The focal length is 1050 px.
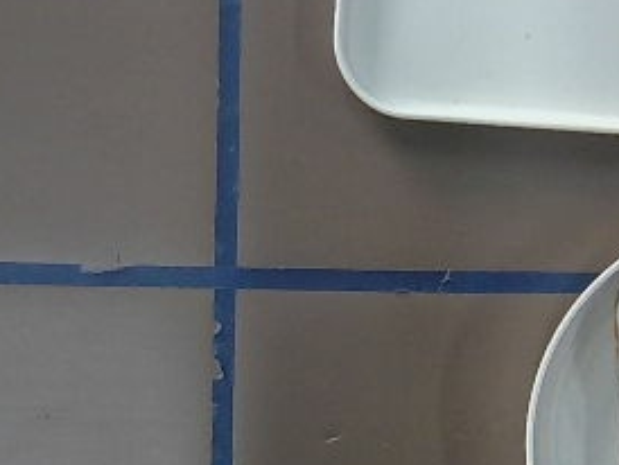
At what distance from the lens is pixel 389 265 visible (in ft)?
1.565

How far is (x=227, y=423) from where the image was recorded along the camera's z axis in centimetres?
47.1

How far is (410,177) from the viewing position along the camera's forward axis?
47.8cm

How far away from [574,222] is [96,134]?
8.63 inches

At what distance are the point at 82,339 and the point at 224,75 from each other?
0.133 meters

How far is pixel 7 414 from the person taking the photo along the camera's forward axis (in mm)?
465

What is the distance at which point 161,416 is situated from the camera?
1.540 ft

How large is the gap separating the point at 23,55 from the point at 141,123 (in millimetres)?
58

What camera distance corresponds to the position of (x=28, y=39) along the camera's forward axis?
468mm

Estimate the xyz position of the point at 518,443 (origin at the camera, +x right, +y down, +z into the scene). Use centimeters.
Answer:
(9.7, 9.8, 48.0)

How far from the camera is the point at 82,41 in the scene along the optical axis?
0.469 meters

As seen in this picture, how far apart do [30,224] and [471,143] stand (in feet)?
0.656

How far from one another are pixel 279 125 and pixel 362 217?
0.182 feet

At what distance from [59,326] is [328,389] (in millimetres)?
124

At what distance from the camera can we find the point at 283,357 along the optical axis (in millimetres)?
474

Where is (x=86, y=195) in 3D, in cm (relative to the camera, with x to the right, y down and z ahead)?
(-9.8, -1.6, 46.9)

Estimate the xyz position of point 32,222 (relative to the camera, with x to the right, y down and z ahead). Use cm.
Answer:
(-12.2, -0.4, 46.7)

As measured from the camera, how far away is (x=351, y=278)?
1.562 feet
